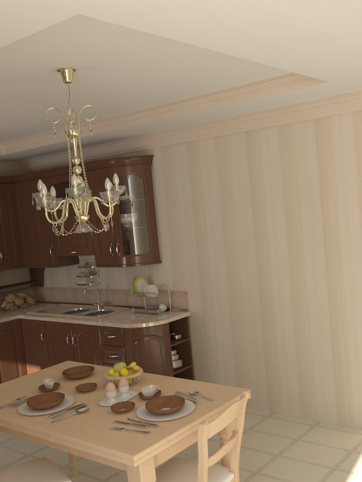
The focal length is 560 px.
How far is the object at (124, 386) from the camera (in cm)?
312.1
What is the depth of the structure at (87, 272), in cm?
590.3
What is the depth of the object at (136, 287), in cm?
534.9
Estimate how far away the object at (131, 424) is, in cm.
269.7
